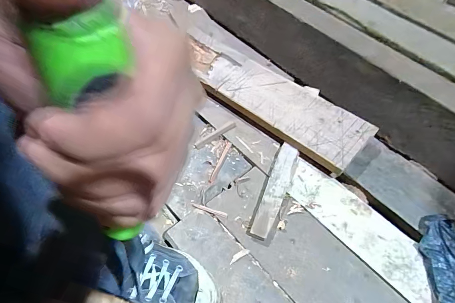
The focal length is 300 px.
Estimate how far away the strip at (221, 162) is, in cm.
60.2
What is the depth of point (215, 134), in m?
0.630
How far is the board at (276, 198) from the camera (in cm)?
55.1
